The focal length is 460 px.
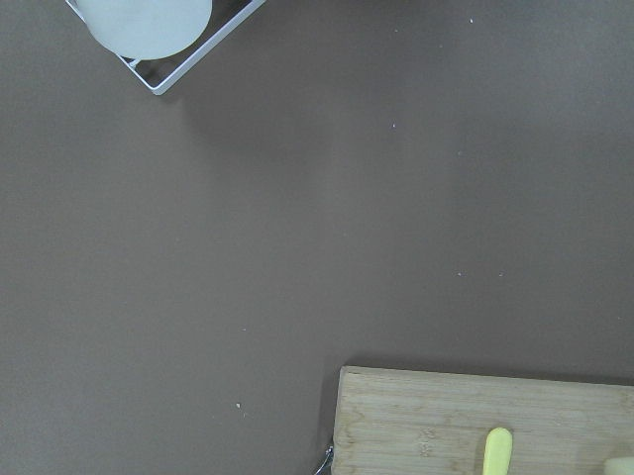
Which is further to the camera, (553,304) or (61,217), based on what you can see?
(553,304)

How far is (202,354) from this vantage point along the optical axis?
36.0 cm

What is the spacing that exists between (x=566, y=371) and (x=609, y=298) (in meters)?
0.074

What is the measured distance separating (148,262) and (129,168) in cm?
7.4

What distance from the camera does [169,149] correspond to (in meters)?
0.358

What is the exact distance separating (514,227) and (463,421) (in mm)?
165

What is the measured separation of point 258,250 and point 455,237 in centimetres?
16.3

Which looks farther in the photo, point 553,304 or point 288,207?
point 553,304

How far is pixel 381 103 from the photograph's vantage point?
0.376 meters

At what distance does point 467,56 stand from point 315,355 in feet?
0.908

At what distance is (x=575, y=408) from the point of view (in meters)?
0.377

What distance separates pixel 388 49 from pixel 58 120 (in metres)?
0.264

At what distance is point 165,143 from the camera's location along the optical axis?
0.358 meters

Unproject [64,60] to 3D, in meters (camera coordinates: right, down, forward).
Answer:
(-0.192, -0.137, 0.349)

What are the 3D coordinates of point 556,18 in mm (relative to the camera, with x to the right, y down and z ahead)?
(205, -191, 393)

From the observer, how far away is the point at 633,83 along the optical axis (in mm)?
400

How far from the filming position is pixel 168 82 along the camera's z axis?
352 millimetres

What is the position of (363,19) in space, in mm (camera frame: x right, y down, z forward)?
(37, -180, 375)

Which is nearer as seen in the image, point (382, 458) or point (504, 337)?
point (382, 458)

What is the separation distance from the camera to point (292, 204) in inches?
14.50

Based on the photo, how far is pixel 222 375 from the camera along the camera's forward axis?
0.361 m
